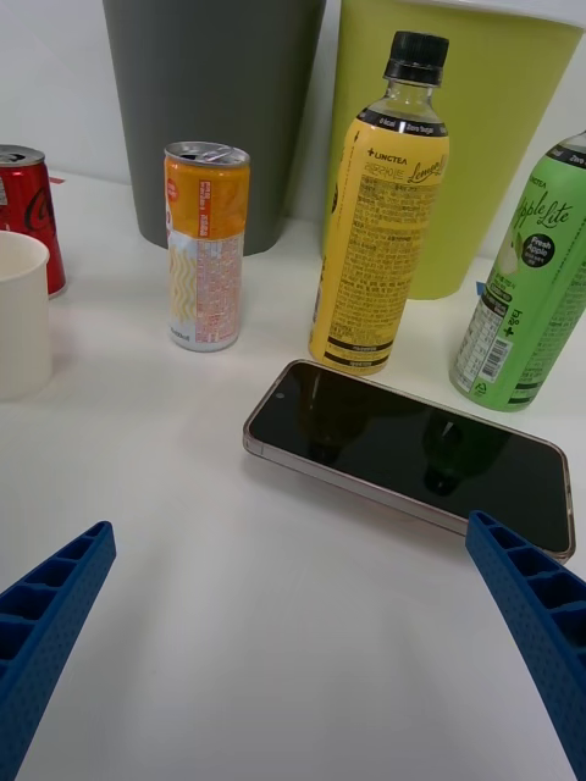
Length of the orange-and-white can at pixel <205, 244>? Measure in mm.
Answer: 139
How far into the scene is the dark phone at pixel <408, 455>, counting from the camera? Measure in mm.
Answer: 242
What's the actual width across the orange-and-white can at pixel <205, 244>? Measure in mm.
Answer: 49
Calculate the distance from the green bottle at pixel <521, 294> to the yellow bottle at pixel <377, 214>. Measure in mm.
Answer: 103
